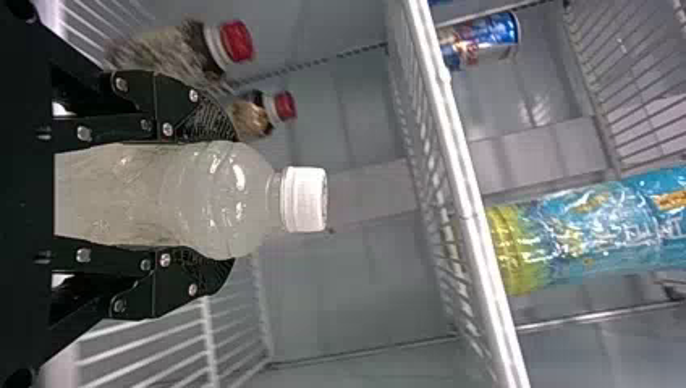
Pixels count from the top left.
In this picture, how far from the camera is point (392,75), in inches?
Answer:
Approximately 22.7 in.
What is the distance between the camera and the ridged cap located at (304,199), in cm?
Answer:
Maybe 15.5 cm.
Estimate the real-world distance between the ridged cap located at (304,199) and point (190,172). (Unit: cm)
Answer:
Best guess: 4.8 cm.
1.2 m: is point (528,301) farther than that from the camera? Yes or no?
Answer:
No
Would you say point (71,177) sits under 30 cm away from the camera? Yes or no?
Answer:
Yes
